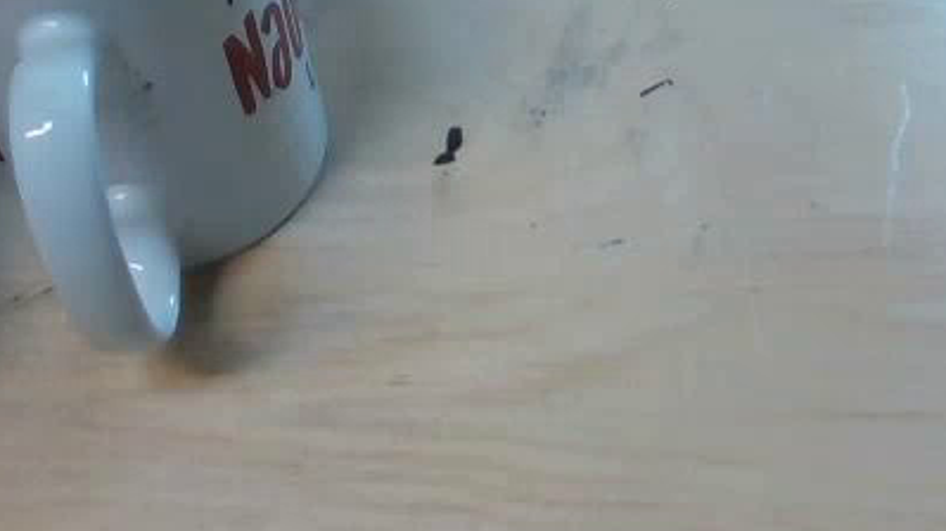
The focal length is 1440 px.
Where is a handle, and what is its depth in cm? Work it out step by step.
Position in the image: (107, 254)
Endpoints: (26, 30), (142, 346)
Size in pixels = sqrt((142 - 26)^2 + (346 - 30)^2) = 337 px
Physical size ≈ 6.7 cm
Depth = focal length * physical size / size in pixels = 1440 * 6.7 / 337 = 28.6 cm
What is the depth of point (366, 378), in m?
0.330
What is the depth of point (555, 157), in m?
0.362
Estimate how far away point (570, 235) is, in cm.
34.8
